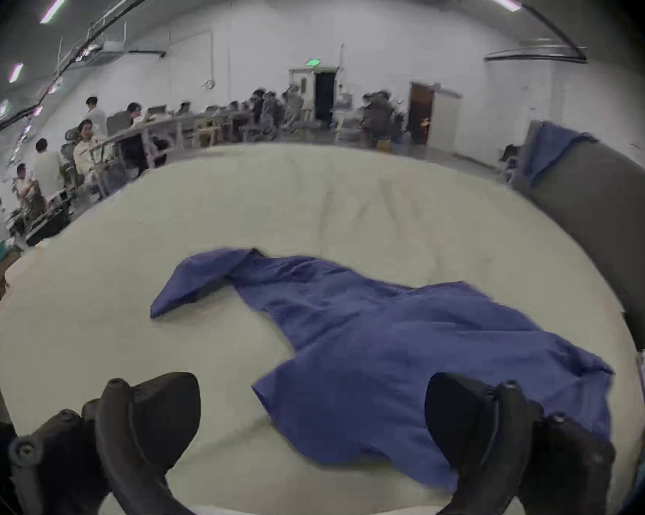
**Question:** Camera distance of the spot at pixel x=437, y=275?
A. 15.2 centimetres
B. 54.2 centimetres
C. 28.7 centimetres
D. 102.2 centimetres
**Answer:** C. 28.7 centimetres

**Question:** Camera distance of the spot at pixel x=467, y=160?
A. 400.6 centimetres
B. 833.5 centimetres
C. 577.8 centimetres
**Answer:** C. 577.8 centimetres

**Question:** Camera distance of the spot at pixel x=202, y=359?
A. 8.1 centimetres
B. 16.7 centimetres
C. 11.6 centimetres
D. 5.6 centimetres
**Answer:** B. 16.7 centimetres

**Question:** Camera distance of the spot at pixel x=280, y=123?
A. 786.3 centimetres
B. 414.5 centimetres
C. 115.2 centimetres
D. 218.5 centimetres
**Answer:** B. 414.5 centimetres

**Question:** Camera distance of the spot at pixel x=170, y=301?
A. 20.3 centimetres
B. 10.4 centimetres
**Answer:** A. 20.3 centimetres

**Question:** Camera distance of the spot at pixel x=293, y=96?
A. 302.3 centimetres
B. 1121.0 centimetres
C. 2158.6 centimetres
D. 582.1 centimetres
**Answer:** A. 302.3 centimetres

